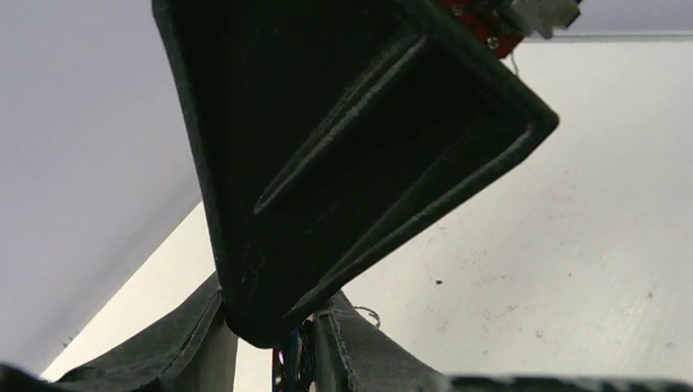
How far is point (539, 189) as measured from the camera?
0.536 meters

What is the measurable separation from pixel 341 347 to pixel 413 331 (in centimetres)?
40.3

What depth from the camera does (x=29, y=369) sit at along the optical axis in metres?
0.652

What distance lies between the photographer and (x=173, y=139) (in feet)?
2.473

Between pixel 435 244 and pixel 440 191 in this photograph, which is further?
pixel 435 244

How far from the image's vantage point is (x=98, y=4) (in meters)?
0.626

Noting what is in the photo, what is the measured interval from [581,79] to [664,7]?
149 mm

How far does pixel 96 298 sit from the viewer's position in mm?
708

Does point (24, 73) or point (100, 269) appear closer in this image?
point (24, 73)

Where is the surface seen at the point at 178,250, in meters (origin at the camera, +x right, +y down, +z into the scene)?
(-0.245, 0.079, 0.699)

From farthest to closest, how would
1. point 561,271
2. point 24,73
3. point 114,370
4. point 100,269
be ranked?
point 100,269 > point 24,73 > point 561,271 > point 114,370

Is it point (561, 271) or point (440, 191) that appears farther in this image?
point (561, 271)

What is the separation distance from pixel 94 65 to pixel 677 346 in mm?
694

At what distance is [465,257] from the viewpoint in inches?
20.10

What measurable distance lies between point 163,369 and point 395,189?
0.051 metres

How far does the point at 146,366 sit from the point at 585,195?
0.512 meters

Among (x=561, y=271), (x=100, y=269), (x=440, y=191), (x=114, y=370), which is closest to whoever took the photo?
(x=114, y=370)

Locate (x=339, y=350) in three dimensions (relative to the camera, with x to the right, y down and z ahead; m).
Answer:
(-0.001, 0.027, 0.085)

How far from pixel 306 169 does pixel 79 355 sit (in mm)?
667

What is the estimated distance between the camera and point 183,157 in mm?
774

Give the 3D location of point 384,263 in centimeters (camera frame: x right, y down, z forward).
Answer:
(4.0, 7.3, 54.2)

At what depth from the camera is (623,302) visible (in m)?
0.424

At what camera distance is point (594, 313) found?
424 mm
